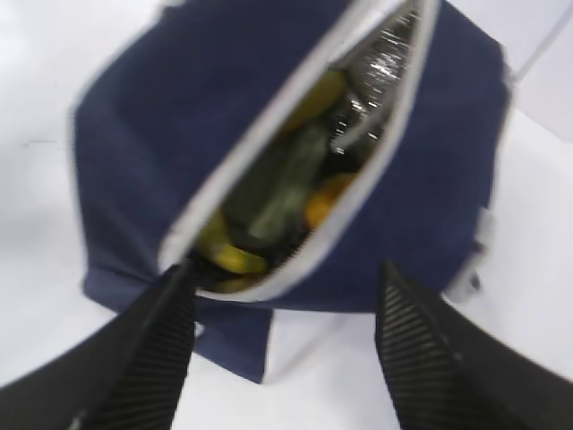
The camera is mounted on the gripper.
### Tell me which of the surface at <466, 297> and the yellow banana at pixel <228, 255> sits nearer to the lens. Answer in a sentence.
Between the yellow banana at pixel <228, 255> and the surface at <466, 297>, the nearer to the camera turns out to be the yellow banana at pixel <228, 255>.

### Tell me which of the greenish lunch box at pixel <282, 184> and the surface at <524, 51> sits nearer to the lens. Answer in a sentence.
Between the surface at <524, 51> and the greenish lunch box at pixel <282, 184>, the nearer to the camera turns out to be the greenish lunch box at pixel <282, 184>.

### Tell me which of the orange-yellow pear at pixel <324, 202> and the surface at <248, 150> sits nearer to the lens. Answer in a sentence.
Between the surface at <248, 150> and the orange-yellow pear at pixel <324, 202>, the nearer to the camera turns out to be the surface at <248, 150>.

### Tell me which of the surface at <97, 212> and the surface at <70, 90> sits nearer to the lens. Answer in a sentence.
Between the surface at <70, 90> and the surface at <97, 212>, the nearer to the camera turns out to be the surface at <97, 212>.

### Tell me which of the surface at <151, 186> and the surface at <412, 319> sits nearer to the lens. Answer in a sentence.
Between the surface at <412, 319> and the surface at <151, 186>, the nearer to the camera turns out to be the surface at <412, 319>.

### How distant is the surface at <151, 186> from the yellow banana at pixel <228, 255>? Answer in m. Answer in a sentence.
The yellow banana at pixel <228, 255> and the surface at <151, 186> are 0.091 meters apart.

